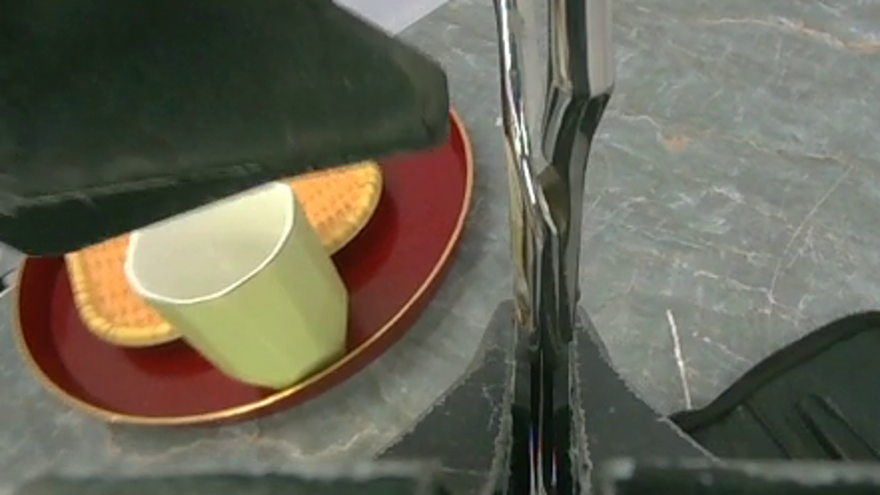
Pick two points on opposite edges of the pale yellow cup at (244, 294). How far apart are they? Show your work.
Physical size ≈ 8.0 cm
Edges: (172, 326), (329, 258)
Size in pixels = √((329 - 172)² + (326 - 258)²) = 171 px
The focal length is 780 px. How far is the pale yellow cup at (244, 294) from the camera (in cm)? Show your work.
Depth = focal length × physical size / size in pixels = 780 × 8.0 / 171 = 36.5 cm
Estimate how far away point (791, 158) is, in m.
0.501
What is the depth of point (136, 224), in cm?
12.6
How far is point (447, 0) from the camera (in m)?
0.669
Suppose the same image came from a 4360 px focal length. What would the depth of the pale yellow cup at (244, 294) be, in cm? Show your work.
Depth = focal length × physical size / size in pixels = 4360 × 8.0 / 171 = 204.0 cm
